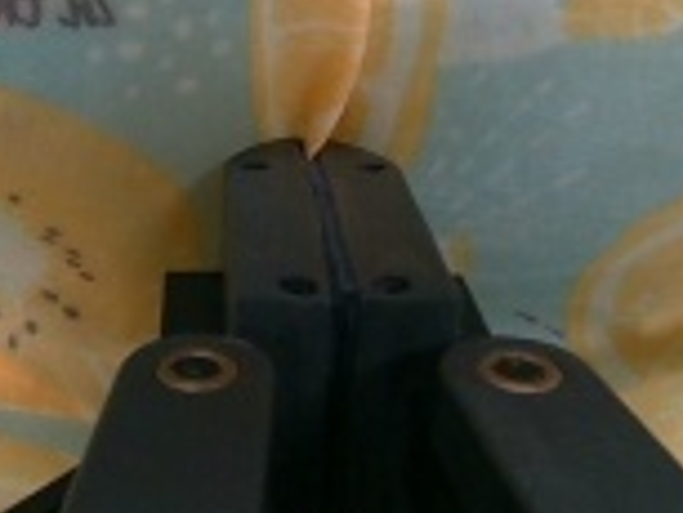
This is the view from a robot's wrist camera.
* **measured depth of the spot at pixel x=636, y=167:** 5 in
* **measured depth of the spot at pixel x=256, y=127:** 5 in
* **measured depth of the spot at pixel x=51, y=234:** 5 in
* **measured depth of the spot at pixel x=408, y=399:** 3 in
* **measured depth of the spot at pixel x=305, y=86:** 4 in
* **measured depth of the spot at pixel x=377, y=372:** 3 in
